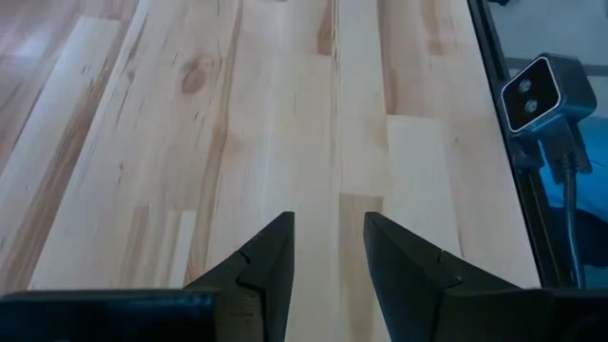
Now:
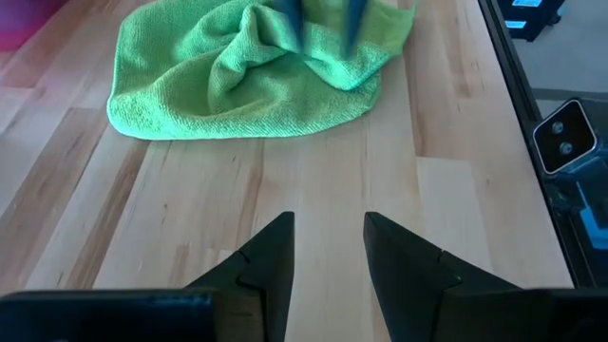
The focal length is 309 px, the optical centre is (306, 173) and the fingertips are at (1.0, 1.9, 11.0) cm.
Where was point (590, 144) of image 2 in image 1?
[554, 101]
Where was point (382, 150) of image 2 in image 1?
[352, 108]
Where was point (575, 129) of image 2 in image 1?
[541, 87]
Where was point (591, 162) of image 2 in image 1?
[553, 120]
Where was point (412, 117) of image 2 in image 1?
[384, 75]
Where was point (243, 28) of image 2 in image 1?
out of view
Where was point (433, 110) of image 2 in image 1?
[405, 67]
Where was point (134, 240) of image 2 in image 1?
[87, 203]
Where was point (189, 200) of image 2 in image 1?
[147, 160]
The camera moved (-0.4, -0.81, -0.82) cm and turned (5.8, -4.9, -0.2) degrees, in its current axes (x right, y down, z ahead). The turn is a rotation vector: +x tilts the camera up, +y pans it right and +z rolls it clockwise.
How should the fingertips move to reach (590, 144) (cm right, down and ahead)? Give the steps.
In image 1: (554, 101)
Lens distortion: small, but the point shifts too little to triangulate reliably
Depth by eye: about 19.7 cm
Right of the camera: about 18.4 cm
Down from the camera: about -1.9 cm
From the fingertips = (right, down, depth) - fingertips = (18.4, -1.9, 19.7) - (1.0, 1.9, 11.0) = (17.4, -3.8, 8.7) cm
Between the fingers? no
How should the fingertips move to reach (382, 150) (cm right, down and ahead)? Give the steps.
In image 1: (352, 108)
Lens distortion: small, but the point shifts too little to triangulate reliably
Depth by eye: about 25.2 cm
Right of the camera = (x - centre x) * depth / focal length = (382 - 306) * 25.2 / 309 = 6.2 cm
Down from the camera = (y - centre y) * depth / focal length = (150 - 173) * 25.2 / 309 = -1.9 cm
From the fingertips = (right, down, depth) - fingertips = (6.2, -1.9, 25.2) - (1.0, 1.9, 11.0) = (5.2, -3.8, 14.2) cm
Between the fingers? no
